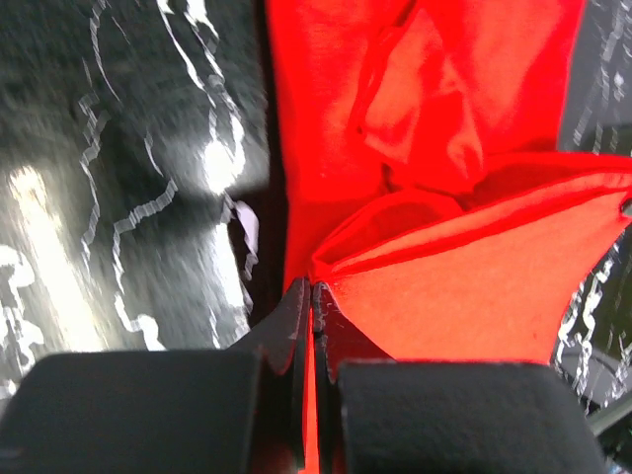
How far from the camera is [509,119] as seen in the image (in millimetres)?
241

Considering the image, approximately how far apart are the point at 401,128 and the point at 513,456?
191 millimetres

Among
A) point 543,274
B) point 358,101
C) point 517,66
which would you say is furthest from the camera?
point 543,274

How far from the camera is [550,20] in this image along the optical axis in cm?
22.9

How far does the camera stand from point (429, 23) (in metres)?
0.195

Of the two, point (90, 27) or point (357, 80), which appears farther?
point (357, 80)

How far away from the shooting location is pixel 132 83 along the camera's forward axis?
0.502 feet

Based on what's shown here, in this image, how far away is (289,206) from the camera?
201mm

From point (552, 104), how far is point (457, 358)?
0.184 meters

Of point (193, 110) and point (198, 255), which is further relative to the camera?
point (198, 255)

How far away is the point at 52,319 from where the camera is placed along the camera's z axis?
0.548ft

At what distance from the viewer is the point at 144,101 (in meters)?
0.157

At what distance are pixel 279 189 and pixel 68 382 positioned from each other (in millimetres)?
170

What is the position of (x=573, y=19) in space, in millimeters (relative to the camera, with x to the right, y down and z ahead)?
(160, -138, 238)

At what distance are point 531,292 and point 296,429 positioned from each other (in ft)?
0.870

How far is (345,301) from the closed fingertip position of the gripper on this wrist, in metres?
0.031

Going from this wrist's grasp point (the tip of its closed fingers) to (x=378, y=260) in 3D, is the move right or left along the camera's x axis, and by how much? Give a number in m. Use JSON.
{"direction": "right", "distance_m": 0.028}

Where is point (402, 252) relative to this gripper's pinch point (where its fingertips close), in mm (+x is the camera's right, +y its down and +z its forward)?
(40, -14, 25)

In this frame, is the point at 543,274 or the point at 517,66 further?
the point at 543,274

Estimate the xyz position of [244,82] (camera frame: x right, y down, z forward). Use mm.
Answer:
(-33, -71, 173)

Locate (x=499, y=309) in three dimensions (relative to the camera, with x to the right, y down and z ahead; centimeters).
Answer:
(12.7, 4.8, 26.7)

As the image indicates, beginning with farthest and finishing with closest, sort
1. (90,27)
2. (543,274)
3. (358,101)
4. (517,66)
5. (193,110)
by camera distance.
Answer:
(543,274), (517,66), (358,101), (193,110), (90,27)

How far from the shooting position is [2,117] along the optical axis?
13.8 centimetres

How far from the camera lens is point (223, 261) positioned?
196mm

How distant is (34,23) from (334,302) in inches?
5.61

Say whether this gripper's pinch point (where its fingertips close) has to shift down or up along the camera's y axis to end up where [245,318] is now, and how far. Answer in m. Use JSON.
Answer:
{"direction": "down", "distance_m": 0.024}

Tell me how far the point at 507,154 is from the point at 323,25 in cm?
14.3
